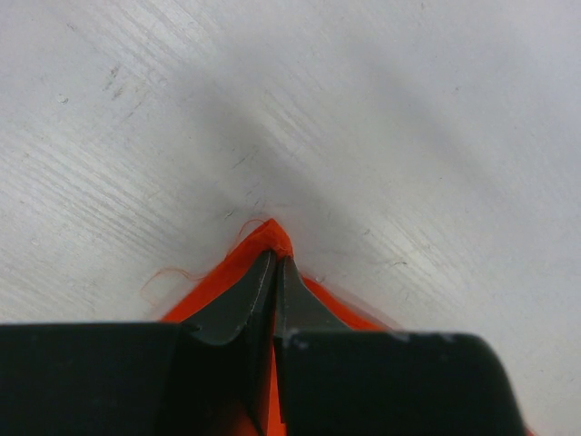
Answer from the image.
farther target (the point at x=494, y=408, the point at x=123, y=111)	point at x=123, y=111
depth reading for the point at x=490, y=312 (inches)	7
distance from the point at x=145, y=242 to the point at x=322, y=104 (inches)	3
